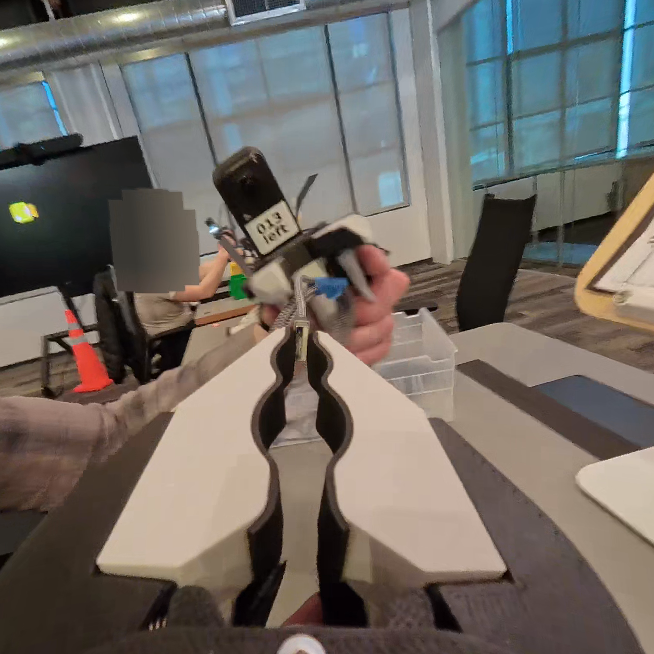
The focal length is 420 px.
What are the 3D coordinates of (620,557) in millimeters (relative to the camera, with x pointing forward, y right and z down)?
(319, 223, 181)

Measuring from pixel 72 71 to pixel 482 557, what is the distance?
5.402 metres

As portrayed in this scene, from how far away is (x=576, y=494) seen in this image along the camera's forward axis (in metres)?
0.389

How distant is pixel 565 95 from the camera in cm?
544.9

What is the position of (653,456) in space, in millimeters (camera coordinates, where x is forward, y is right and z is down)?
(416, 312, 131)

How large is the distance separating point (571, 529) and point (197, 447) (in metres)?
0.385

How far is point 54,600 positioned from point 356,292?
0.272m

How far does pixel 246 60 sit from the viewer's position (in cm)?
472.2

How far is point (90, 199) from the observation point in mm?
3395

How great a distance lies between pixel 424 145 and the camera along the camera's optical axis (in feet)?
17.715

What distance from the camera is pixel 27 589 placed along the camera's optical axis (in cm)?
5.3

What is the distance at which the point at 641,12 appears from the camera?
517.5cm

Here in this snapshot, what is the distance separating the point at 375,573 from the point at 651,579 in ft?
1.163

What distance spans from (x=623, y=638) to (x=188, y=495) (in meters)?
0.067

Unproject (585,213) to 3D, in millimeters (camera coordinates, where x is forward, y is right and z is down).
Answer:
(5292, 2945, -1230)

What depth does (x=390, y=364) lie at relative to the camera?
0.513m

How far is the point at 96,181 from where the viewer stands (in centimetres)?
338.2
